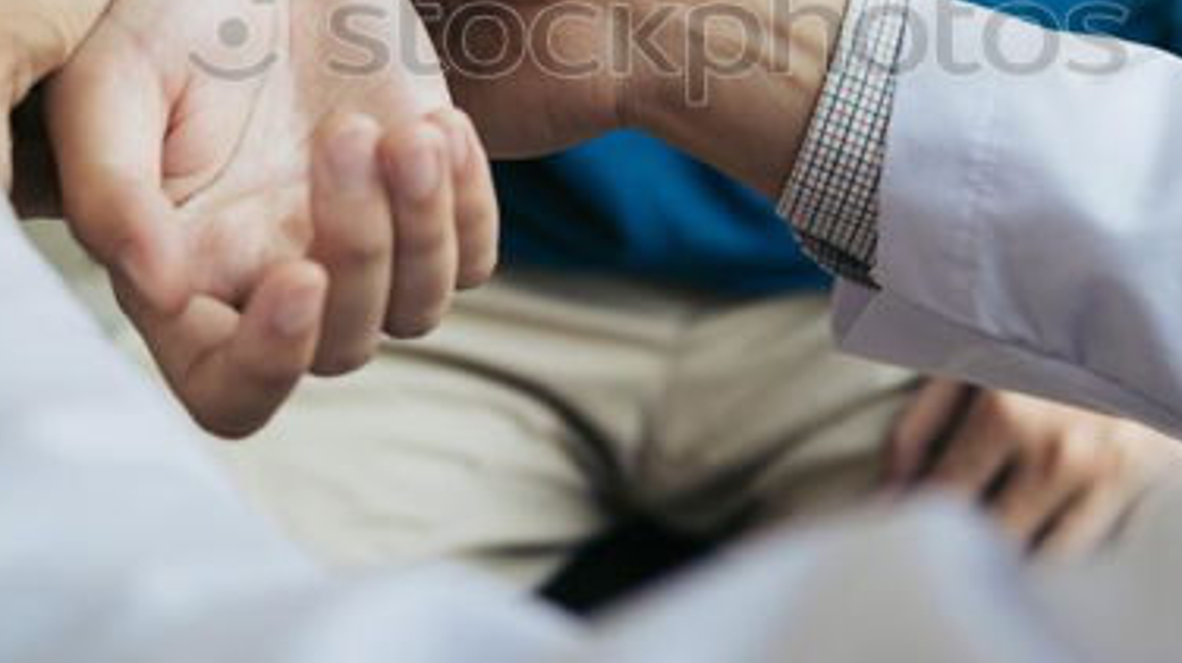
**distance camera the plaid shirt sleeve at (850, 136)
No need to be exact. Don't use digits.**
one thousand sixteen millimetres

